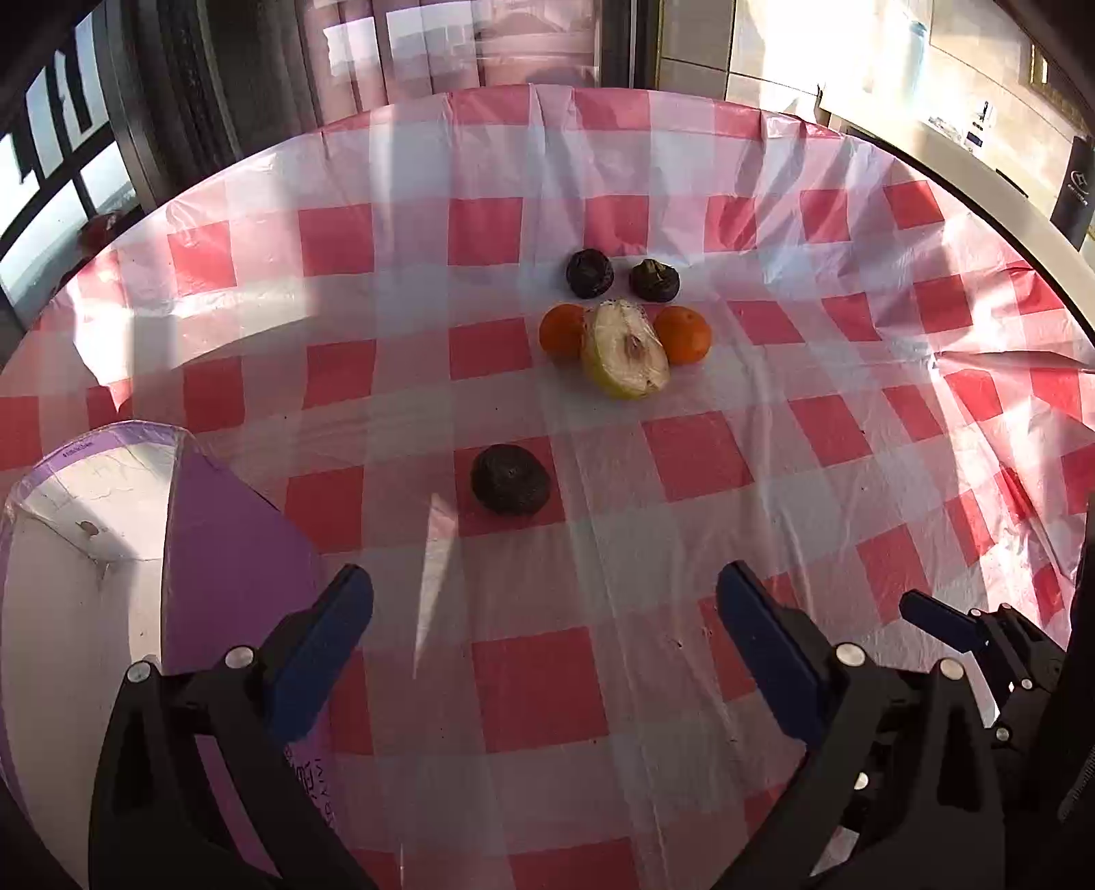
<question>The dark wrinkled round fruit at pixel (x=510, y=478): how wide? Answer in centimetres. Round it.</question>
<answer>4 cm</answer>
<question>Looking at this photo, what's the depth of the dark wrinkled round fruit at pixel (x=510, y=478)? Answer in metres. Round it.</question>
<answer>0.20 m</answer>
